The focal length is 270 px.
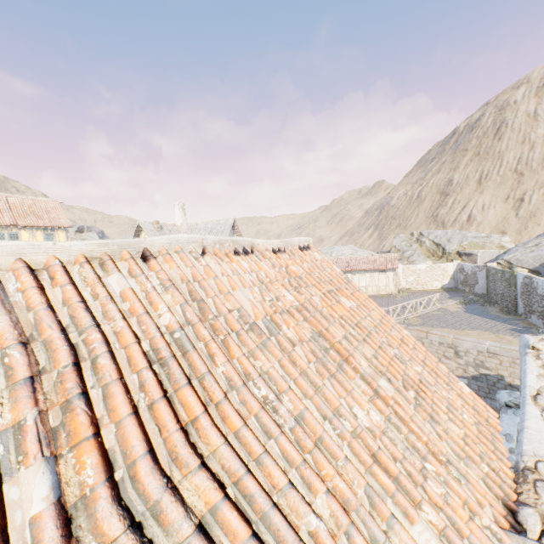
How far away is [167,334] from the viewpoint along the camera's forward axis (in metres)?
2.11

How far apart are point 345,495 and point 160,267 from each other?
2323 mm

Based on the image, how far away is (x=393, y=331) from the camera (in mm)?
4617

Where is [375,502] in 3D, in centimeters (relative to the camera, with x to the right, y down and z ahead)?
(75, 167, 197)

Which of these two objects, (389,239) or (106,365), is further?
(389,239)

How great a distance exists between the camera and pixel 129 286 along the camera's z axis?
220 cm

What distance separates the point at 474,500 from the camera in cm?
257

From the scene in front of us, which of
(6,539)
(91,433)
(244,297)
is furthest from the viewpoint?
(244,297)

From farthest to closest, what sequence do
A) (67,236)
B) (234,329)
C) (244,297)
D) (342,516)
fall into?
1. (67,236)
2. (244,297)
3. (234,329)
4. (342,516)

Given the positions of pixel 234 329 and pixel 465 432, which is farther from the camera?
pixel 465 432

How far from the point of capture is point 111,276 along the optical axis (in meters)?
2.20

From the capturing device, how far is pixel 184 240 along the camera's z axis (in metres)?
3.03

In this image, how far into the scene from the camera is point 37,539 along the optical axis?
104 centimetres

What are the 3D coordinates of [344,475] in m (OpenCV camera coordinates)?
(0.55, 1.53, 2.04)

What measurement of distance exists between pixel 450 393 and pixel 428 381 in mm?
520

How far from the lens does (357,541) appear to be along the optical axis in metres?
1.66

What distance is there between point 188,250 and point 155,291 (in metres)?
0.85

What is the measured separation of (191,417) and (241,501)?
0.54 meters

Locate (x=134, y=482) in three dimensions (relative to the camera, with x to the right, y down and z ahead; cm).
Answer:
(-67, 103, 133)

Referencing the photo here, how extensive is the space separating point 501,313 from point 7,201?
136 feet

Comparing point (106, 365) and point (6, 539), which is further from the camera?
point (106, 365)

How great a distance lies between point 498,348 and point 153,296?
1760 cm

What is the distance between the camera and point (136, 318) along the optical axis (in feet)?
6.71
